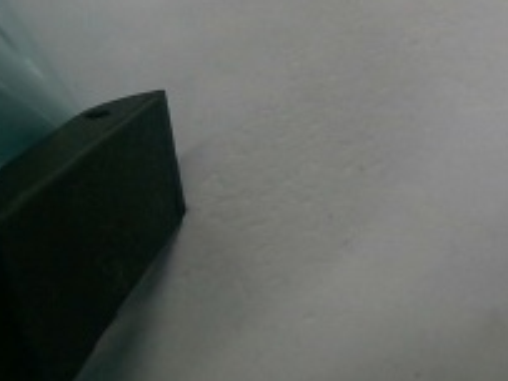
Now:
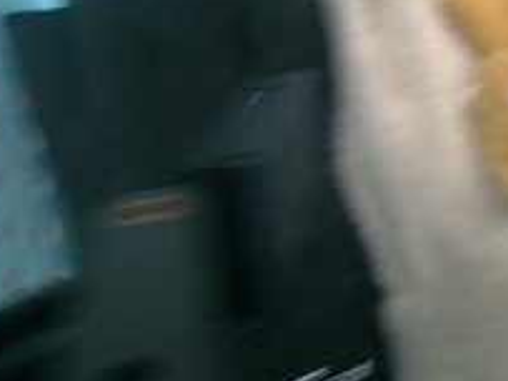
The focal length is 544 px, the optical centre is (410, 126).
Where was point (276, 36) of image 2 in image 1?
out of view
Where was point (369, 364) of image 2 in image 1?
out of view
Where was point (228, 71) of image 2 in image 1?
out of view
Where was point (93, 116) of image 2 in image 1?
out of view
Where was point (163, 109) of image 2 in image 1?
out of view
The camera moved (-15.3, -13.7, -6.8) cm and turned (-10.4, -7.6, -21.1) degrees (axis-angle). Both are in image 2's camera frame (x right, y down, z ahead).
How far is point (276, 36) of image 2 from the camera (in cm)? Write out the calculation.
Same point in image 1: out of view, so can't triangulate
Depth by eye ≈ 16.7 cm
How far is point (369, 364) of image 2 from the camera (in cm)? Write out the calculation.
Same point in image 1: out of view, so can't triangulate
Depth by eye ≈ 15.2 cm
